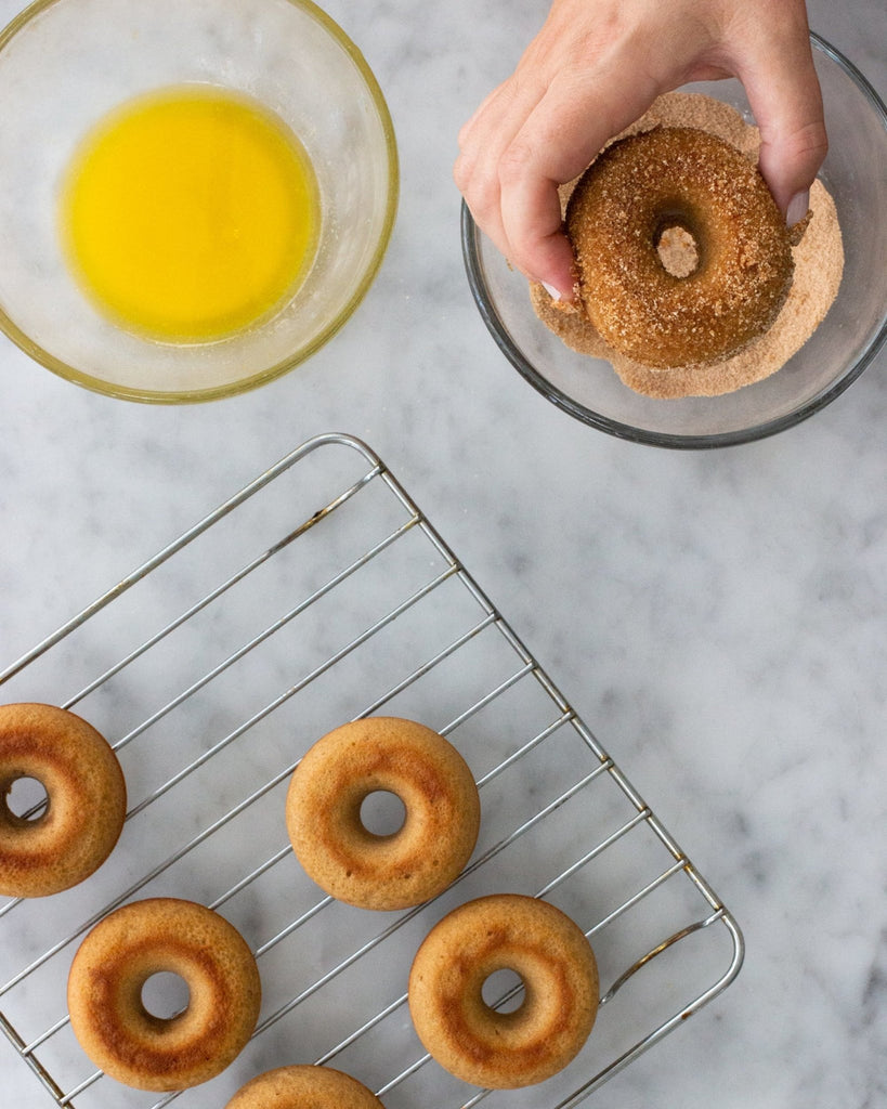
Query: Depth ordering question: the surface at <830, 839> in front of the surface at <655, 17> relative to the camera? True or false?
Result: false
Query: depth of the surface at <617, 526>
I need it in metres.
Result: 0.704 metres
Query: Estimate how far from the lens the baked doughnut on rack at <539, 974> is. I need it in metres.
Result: 0.658 metres
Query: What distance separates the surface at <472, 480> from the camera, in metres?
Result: 0.705 metres
